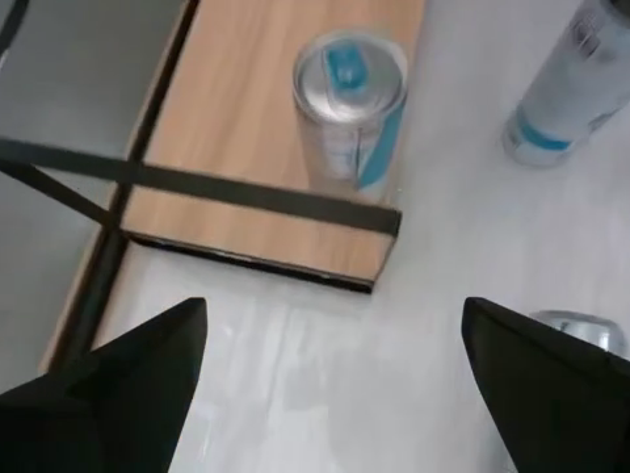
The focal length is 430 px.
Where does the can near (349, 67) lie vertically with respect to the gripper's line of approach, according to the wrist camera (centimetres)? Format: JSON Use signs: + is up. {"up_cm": 6.3}
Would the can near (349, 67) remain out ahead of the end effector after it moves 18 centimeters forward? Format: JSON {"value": false}
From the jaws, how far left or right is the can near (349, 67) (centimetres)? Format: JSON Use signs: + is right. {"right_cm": 1.5}
